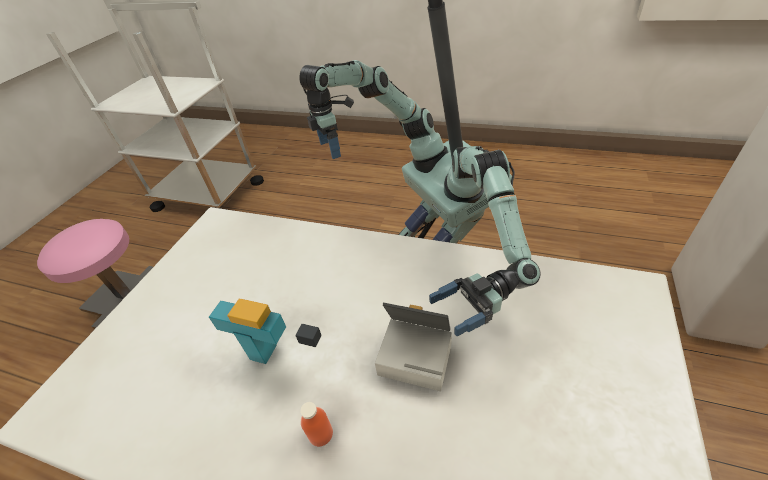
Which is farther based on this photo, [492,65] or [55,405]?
[492,65]

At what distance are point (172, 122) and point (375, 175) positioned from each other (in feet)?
4.939

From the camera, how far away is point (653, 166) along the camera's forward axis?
281.4cm

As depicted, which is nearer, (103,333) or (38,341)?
(103,333)

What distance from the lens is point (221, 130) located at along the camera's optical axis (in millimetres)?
2729

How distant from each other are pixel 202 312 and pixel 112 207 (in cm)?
246.7

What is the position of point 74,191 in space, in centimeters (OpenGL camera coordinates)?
(-249.1, 39.0, -324.0)

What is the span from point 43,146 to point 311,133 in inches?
78.45

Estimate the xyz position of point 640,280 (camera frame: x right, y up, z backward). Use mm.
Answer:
(718, -113, -1128)

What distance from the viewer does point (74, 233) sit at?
2054 mm

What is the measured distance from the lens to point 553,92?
2.908 m

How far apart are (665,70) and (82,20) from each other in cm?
416.4

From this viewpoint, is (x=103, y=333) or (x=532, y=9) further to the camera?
(x=532, y=9)

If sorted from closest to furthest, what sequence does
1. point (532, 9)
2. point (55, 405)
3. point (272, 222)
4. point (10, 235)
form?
point (55, 405) → point (272, 222) → point (532, 9) → point (10, 235)

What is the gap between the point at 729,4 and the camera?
220.2 centimetres

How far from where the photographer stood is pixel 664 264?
86.15 inches

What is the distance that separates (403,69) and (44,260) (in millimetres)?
2576

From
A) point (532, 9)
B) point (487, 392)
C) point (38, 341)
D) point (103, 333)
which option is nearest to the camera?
point (487, 392)

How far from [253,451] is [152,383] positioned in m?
0.354

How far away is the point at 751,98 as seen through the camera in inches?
101.14

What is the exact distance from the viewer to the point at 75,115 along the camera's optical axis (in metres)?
3.162

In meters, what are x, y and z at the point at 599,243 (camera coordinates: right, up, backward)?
(1.254, -0.020, -2.342)

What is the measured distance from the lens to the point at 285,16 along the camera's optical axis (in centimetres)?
312.3
